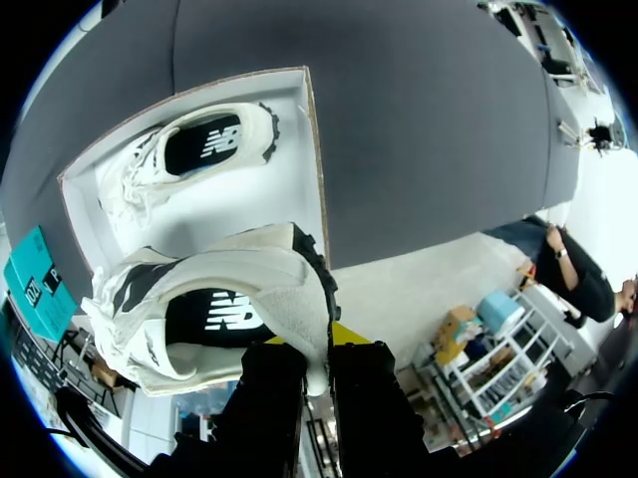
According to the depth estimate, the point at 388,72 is 0.24 m from the camera.
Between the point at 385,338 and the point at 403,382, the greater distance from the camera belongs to the point at 403,382.
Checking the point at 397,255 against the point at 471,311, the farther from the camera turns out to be the point at 471,311.
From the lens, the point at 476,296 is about 2.15 m away.
